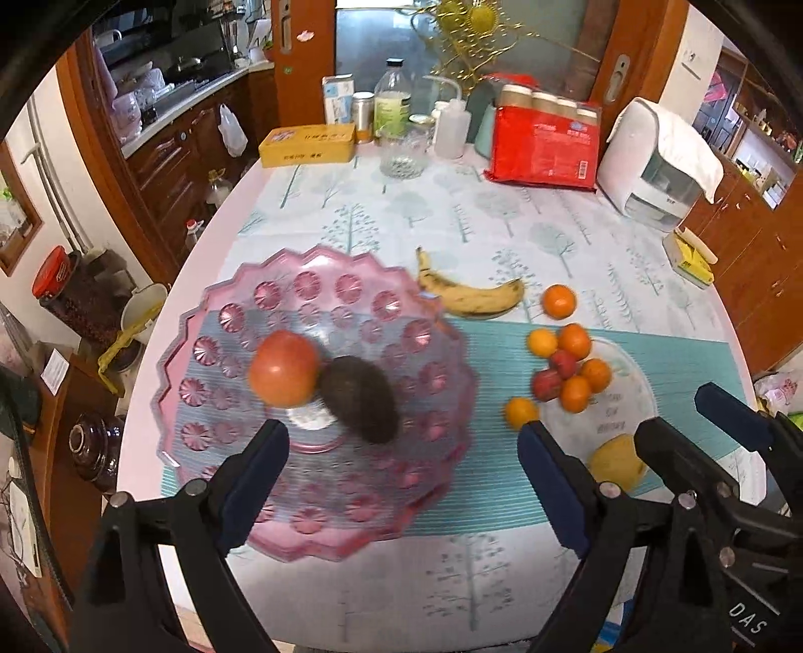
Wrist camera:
**Question:** For the dark avocado at column 358, row 393, is its width over 26 mm?
A) Yes
B) No
**Answer:** A

**Question:** What's the span of the dark avocado at column 358, row 393 along its longest direction?
A) 80 mm
B) 121 mm
**Answer:** A

